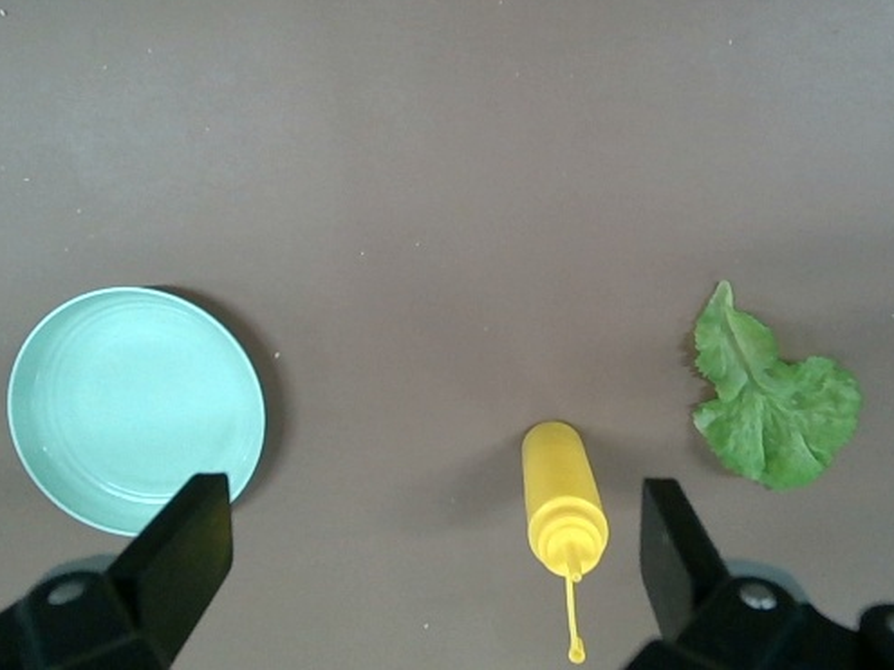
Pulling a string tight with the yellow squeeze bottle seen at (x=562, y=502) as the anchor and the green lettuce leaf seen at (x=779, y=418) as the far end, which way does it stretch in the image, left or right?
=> right
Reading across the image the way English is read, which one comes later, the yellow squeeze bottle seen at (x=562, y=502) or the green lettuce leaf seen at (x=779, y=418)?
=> the green lettuce leaf
